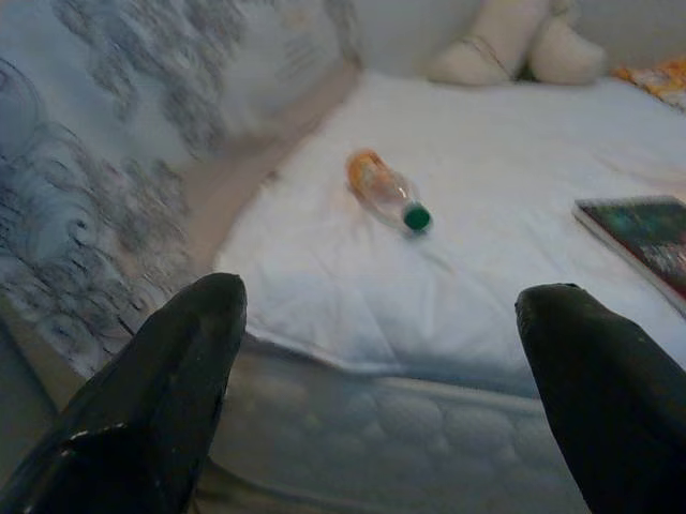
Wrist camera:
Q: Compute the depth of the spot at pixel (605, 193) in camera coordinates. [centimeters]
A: 64.4
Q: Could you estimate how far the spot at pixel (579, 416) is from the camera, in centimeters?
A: 7.5
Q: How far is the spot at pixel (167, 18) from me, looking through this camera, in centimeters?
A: 50.9
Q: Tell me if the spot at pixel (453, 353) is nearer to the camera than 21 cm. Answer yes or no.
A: no
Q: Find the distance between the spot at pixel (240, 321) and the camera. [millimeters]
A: 99
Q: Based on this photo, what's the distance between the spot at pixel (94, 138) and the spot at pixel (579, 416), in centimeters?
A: 44.0
